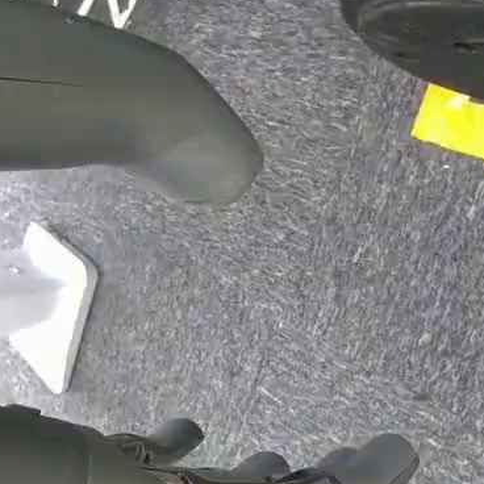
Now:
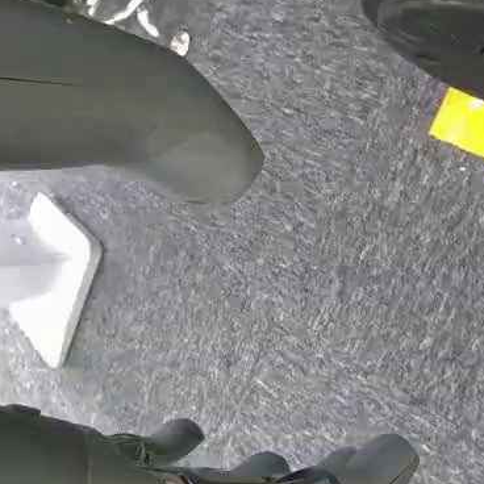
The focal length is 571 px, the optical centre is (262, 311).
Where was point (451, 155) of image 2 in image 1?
[434, 154]
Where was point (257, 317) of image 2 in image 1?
[256, 327]
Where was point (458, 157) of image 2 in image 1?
[440, 155]
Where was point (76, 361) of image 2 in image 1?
[80, 385]
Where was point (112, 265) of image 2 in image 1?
[109, 287]
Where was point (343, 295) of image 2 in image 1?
[340, 298]
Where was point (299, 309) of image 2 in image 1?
[297, 316]
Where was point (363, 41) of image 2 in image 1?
[340, 50]
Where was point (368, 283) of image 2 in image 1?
[363, 285]
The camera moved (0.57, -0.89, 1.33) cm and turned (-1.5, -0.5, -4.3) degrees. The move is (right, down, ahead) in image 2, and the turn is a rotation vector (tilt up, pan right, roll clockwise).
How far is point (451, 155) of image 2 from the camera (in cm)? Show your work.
Same point in image 1: (434, 154)
Lens distortion: small
Corrected for the turn = (434, 154) rotated by (1.5, 0.5, 4.3) degrees = (453, 151)
Disparity in y = 151 − 155 = -4 px, too small to triangulate
Depth ≈ 73.5 cm
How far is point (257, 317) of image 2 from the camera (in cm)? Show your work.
Same point in image 1: (256, 327)
Lens distortion: small
Corrected for the turn = (256, 327) rotated by (1.5, 0.5, 4.3) degrees = (260, 312)
Disparity in y = 312 − 317 = -5 px, too small to triangulate
Depth ≈ 94.5 cm
